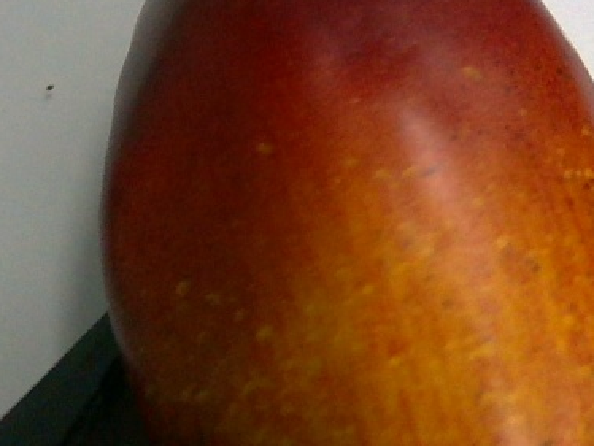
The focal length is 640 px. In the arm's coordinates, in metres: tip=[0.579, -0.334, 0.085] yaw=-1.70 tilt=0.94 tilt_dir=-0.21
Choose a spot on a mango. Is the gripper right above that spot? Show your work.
Mango: pixel (397, 213)
Where the gripper would land: (372, 274)
Error right in the image: about -0.005 m, after correcting for the viewing angle (in raw pixels, the point is right of the landing spot)
Error up in the image: about -0.003 m
Image right, in the arm's axes = (cos(yaw), sin(yaw)) = (cos(-1.70), sin(-1.70)) = (-0.129, -0.992)
Image up, in the arm's axes = (-sin(yaw), cos(yaw)) = (0.992, -0.129)
Move = error right * image right + error up * image up = -0.005 * (-0.129, -0.992) + (-0.003) * (0.992, -0.129) = (-0.002, 0.005) m
New position = tip + move = (0.579, -0.334) + (-0.002, 0.005) = (0.577, -0.329) m
Length of the move = sqrt((-0.002)^2 + 0.005^2) = 0.005 m
Lined up (within 0.02 m)? 0.005 < 0.02, so yes
